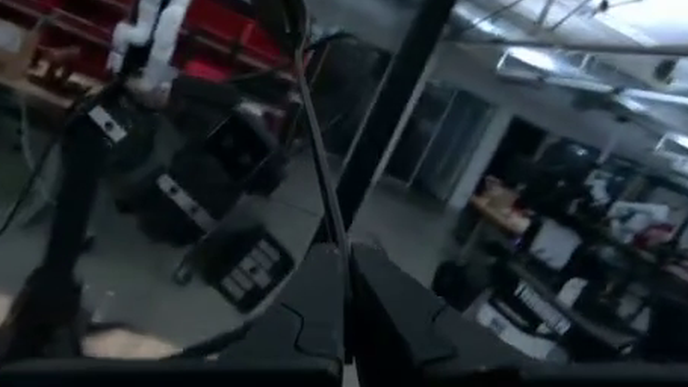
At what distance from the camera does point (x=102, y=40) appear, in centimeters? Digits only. 410.8
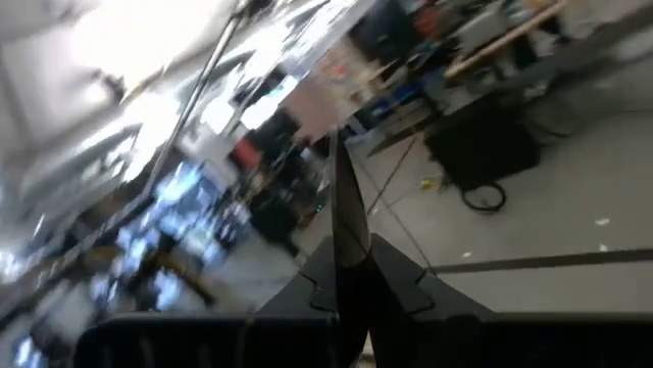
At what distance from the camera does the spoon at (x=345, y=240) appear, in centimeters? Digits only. 7.8
